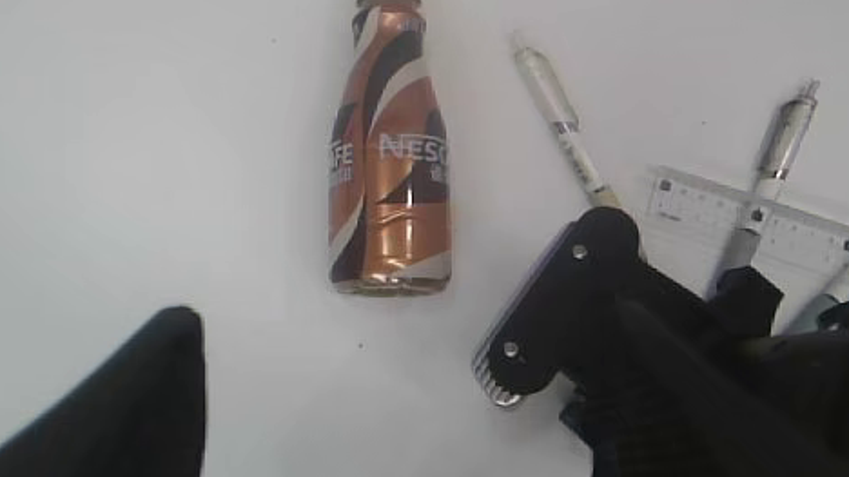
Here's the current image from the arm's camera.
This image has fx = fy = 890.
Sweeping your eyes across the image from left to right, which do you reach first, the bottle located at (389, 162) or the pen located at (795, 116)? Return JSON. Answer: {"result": "the bottle"}
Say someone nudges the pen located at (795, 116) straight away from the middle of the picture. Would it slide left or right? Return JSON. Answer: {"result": "right"}
